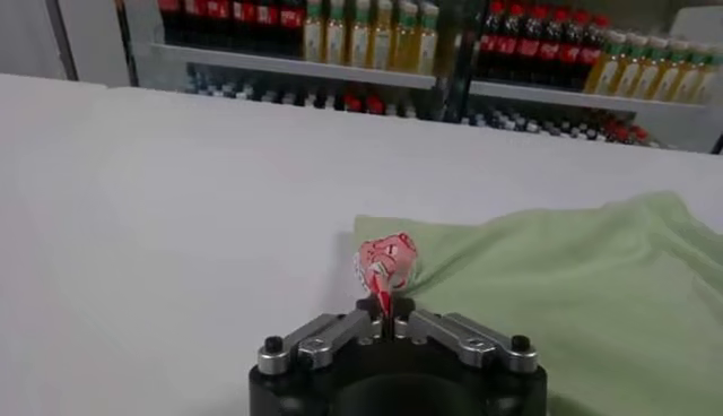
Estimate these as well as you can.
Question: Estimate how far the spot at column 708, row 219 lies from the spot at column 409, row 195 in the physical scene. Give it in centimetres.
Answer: About 33.5 cm

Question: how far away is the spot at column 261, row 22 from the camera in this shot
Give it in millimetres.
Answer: About 1118 mm

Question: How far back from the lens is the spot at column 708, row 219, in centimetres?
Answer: About 40.4 cm

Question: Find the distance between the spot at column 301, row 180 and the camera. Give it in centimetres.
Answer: About 36.7 cm

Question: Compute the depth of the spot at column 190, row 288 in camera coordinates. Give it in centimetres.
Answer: About 23.5 cm

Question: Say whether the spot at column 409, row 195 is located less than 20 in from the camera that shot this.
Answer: Yes

